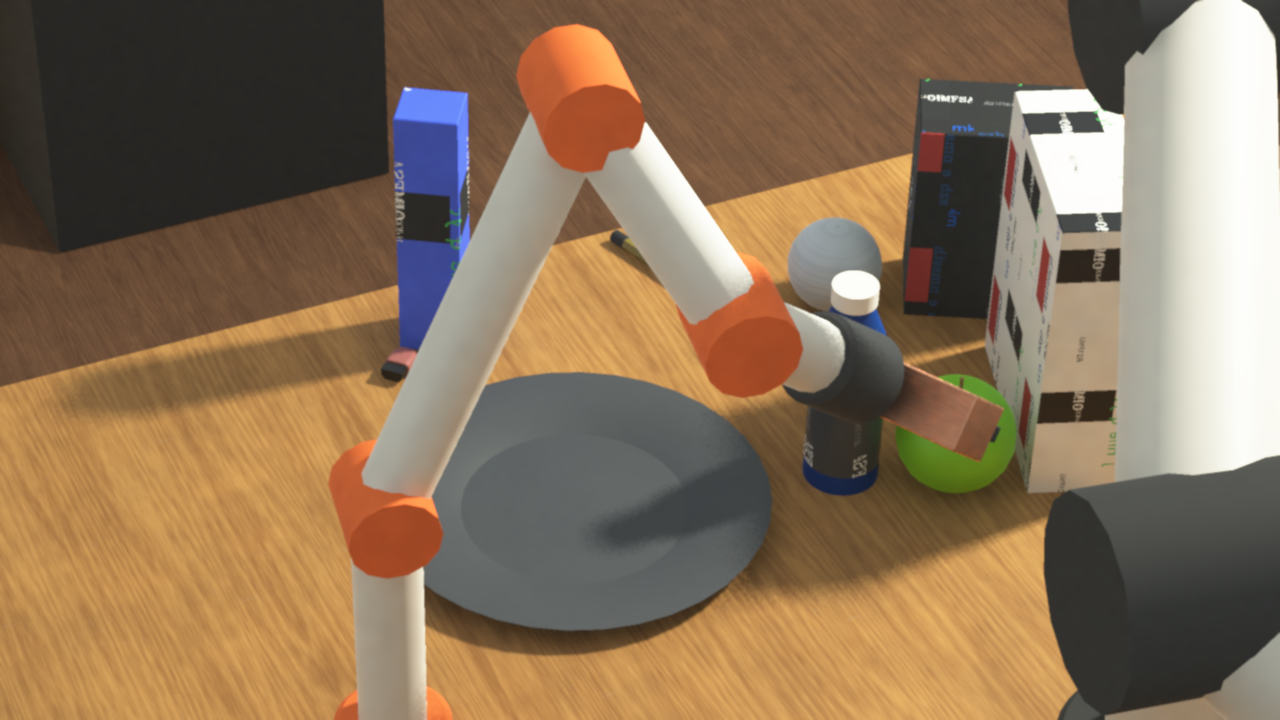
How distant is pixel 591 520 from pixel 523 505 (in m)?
0.05

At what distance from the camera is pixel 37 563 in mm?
1942

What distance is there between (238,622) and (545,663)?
194mm

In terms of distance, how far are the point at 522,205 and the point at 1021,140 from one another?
529mm

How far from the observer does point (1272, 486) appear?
4.363 feet

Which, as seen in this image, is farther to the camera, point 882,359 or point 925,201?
point 925,201

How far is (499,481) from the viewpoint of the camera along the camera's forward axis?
79.11 inches

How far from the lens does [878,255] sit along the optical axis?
2.15m

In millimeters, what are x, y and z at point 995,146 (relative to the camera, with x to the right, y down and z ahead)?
(241, -145, 2076)

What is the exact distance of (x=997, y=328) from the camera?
209.6 cm

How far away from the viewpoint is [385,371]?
6.858 feet

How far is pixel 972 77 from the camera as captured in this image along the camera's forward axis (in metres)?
3.98

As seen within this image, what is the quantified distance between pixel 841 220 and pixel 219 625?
53.9cm

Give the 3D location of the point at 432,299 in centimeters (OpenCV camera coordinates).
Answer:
(-14.2, -4.1, 209.5)

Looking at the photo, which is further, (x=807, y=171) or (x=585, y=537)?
(x=807, y=171)

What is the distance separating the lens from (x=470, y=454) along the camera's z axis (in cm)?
202.5

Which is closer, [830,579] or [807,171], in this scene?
[830,579]
